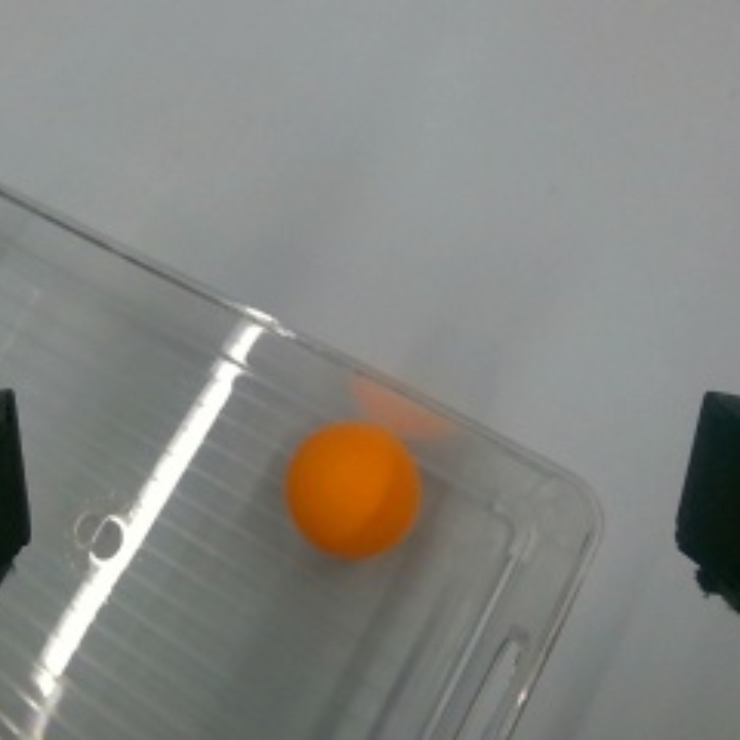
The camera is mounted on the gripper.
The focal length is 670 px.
Q1. gripper aperture needed for the orange ball at (353, 476)? Report lengths in centimeters.
A1. About 3.8 centimetres

Q2. How far off is the orange ball at (353, 476) from whoever took this picture? Report lengths in centimeters.
A2. About 18.7 centimetres

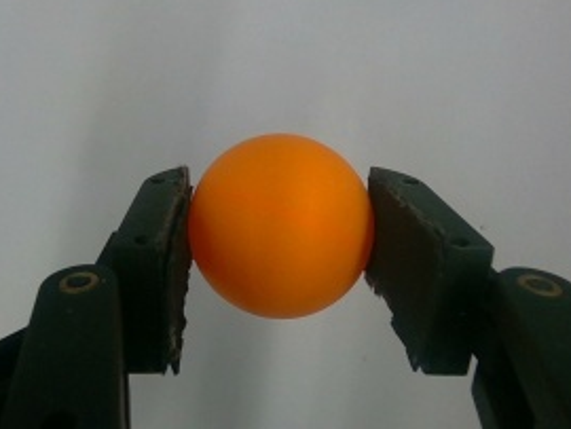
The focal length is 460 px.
Q3. How far off is the orange ball from whoever took this picture? Report lengths in centimeters.
A3. About 7.6 centimetres

